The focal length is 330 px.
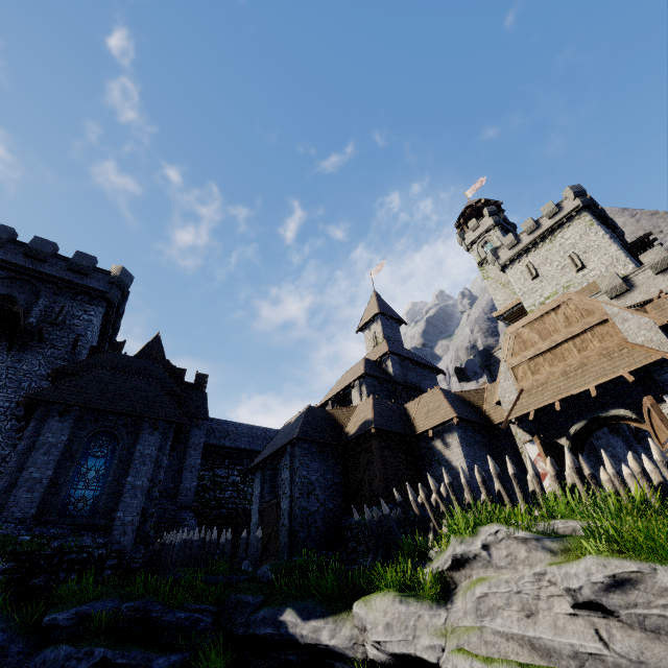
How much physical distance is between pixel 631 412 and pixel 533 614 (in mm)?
9284

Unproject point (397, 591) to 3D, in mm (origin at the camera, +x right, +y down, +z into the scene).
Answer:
(1515, 6175, 8016)

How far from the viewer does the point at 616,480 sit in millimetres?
8016

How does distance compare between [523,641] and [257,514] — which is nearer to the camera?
[523,641]

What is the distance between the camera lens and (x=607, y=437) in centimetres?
1864

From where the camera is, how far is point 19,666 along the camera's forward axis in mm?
9742

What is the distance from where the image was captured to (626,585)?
5027mm

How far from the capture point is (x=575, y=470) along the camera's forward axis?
8422 millimetres

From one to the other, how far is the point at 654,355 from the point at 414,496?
30.4 feet

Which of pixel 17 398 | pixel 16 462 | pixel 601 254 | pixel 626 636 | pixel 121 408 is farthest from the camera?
pixel 601 254

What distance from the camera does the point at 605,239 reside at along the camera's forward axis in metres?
32.9

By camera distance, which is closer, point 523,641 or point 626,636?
point 626,636

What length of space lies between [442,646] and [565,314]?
1337 cm

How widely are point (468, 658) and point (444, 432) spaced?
498 inches

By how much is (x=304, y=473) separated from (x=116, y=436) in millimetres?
9600

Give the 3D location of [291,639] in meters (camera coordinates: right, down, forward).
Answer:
(-1.12, 8.06, 8.81)

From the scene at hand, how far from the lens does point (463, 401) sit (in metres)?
20.9

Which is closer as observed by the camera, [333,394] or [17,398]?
[17,398]

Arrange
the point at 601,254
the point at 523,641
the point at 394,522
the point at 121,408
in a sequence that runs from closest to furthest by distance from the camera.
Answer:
the point at 523,641 → the point at 394,522 → the point at 121,408 → the point at 601,254

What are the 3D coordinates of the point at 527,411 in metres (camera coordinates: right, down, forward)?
(8.02, 3.22, 13.84)

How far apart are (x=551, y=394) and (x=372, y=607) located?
412 inches

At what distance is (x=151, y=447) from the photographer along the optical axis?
16.9 m

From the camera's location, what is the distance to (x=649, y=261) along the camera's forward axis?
2439 centimetres
